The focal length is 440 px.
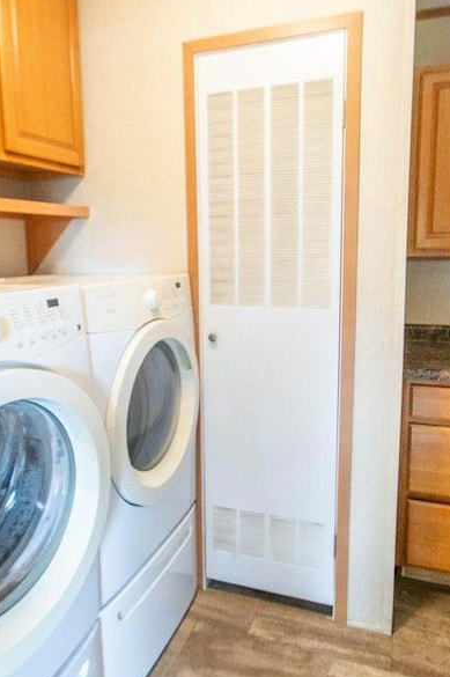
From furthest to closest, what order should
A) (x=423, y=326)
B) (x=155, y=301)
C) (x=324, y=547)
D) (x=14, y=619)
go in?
(x=423, y=326), (x=324, y=547), (x=155, y=301), (x=14, y=619)

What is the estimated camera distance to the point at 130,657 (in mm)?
1326

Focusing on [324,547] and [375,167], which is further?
[324,547]

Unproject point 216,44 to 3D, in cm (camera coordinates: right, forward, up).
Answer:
(-3, 141, 99)

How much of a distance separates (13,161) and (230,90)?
76 centimetres

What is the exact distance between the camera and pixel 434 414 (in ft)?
5.53

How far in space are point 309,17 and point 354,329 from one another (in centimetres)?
99

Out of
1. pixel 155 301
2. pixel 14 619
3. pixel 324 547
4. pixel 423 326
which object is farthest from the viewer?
pixel 423 326

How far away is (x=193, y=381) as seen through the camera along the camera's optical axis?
5.05 ft

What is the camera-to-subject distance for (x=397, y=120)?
130 cm

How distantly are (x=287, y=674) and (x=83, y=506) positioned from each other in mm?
936

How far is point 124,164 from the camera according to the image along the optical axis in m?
1.63

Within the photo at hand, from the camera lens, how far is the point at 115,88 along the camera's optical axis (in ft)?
5.21

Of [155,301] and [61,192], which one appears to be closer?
[155,301]

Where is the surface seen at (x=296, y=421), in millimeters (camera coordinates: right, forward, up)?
(247, 1580, -280)

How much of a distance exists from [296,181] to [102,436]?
983 mm

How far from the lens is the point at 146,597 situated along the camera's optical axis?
138 cm

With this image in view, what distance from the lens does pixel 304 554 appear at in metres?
1.67

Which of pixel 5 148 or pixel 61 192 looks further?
pixel 61 192

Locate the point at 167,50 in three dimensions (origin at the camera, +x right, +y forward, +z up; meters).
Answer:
(-0.21, 1.49, 1.02)

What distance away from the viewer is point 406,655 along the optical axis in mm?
1530

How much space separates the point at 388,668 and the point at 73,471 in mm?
1206

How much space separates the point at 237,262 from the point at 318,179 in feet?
1.25
